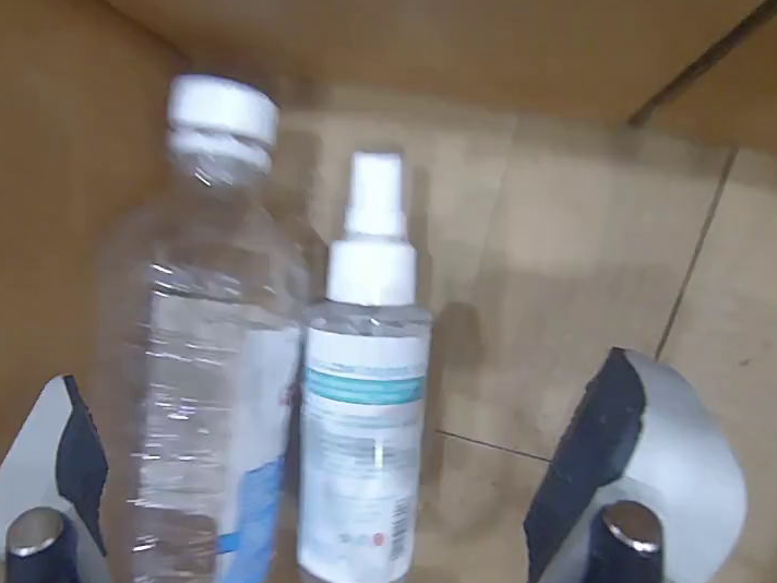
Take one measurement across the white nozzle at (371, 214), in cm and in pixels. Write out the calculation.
Physical size ≈ 4.3 cm
Endpoints: (371, 153), (371, 306)
Apparent size = 306 - 153 = 153 px
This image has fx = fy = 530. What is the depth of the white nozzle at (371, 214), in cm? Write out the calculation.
Depth = focal length × physical size / apparent size = 530 × 4.3 / 153 = 14.9 cm
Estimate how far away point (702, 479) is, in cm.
7.5
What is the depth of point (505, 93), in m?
0.145
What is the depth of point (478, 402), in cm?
18.3
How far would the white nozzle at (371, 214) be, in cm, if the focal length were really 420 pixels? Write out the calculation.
Depth = focal length × physical size / apparent size = 420 × 4.3 / 153 = 11.8 cm
